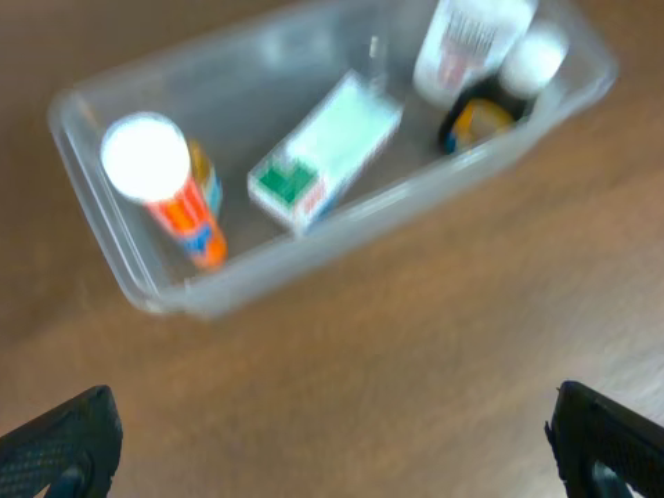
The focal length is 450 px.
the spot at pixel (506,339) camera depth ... 32.5 cm
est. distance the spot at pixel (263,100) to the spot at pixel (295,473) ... 25.6 cm
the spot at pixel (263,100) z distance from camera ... 32.6 cm
